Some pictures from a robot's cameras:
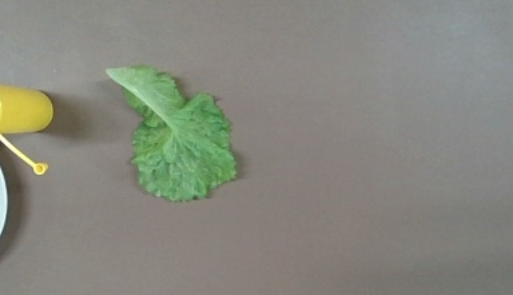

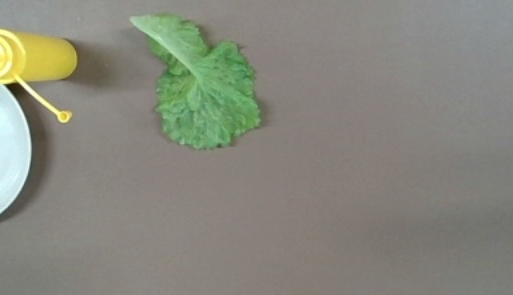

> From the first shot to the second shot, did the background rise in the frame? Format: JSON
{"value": "yes"}
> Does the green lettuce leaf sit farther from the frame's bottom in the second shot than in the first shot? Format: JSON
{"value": "yes"}
